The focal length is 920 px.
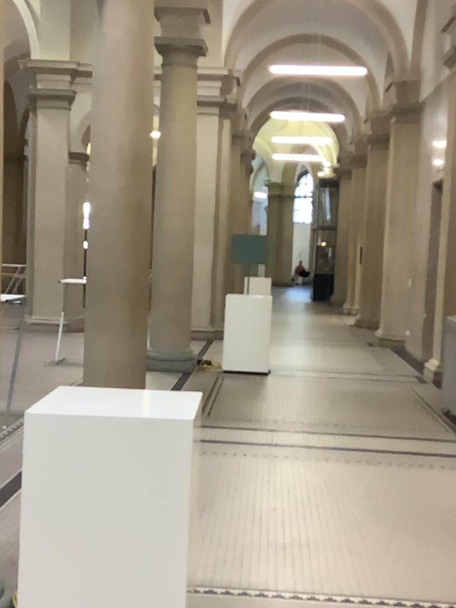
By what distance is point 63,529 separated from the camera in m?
3.26

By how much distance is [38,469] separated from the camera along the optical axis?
3.27m

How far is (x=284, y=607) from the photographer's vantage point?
4.07 m

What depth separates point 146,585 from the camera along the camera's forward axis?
3.25 m

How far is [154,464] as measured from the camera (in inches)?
128

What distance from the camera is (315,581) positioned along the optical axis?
4.40 metres
